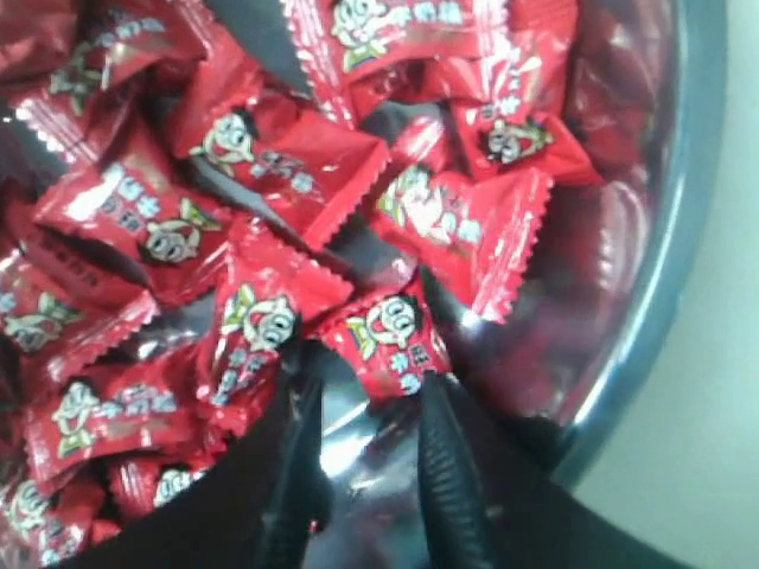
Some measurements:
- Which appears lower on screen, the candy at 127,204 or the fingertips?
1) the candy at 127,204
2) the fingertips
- 2
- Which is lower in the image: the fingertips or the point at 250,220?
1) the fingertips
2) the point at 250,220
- 1
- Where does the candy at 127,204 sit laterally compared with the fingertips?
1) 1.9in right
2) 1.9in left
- 2
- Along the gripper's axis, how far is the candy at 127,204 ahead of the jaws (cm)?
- 1.0cm
